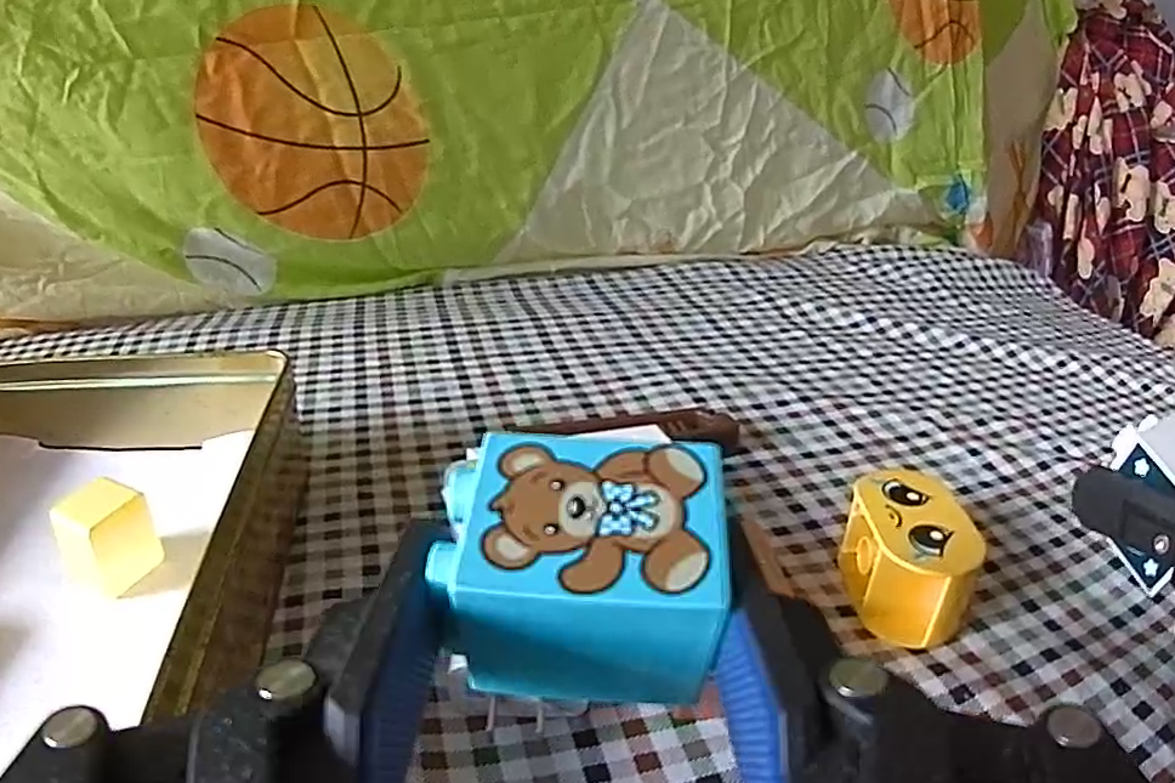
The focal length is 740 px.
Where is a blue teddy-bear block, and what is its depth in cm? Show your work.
Position in the image: (582, 580)
Edges: (430, 560), (729, 575)
Size in the image = √((729 - 430)² + (575 - 560)²) = 299 px
Physical size ≈ 4.2 cm
Distance from the camera = focal length × physical size / size in the image = 740 × 4.2 / 299 = 10.4 cm
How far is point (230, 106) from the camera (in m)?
0.415
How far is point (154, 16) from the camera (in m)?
0.374
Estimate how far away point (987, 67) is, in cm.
64.8
